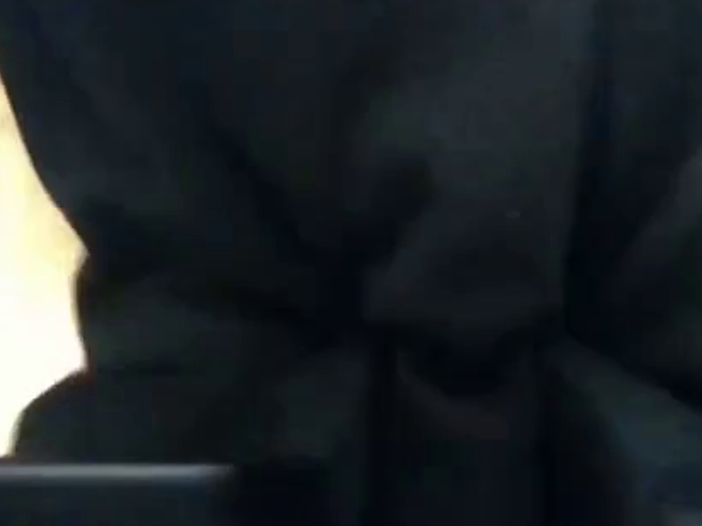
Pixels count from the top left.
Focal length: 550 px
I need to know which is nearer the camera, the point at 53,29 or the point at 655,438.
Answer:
the point at 655,438
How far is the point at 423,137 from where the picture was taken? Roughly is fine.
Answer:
9 centimeters
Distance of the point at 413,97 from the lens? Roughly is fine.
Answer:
10 centimeters
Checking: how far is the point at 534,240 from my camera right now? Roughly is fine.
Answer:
9 centimeters
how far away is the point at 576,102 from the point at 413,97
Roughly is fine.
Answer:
3 centimeters
